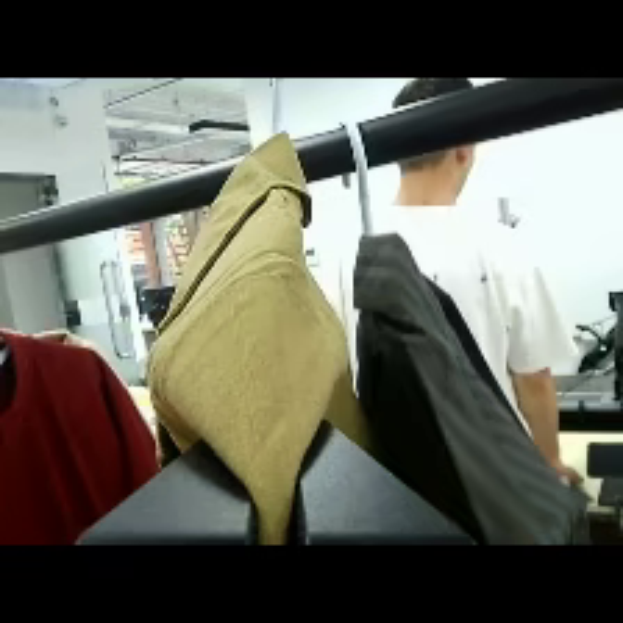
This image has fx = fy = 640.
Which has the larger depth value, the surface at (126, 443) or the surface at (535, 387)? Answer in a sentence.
Of the surface at (126, 443) and the surface at (535, 387), the one farther from the camera is the surface at (535, 387).
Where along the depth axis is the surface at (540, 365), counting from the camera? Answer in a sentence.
Measured from the camera, the surface at (540, 365) is 1.40 m away.
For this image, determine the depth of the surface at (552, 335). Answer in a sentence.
Judging by eye, the surface at (552, 335) is 1.40 m from the camera.
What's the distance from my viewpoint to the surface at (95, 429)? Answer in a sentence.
The surface at (95, 429) sits 0.91 m from the camera.
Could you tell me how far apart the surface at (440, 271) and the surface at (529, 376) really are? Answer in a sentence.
Taking depth into account, the surface at (440, 271) and the surface at (529, 376) are 0.33 m apart.
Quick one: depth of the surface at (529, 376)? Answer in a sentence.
Measured from the camera, the surface at (529, 376) is 1.41 m away.
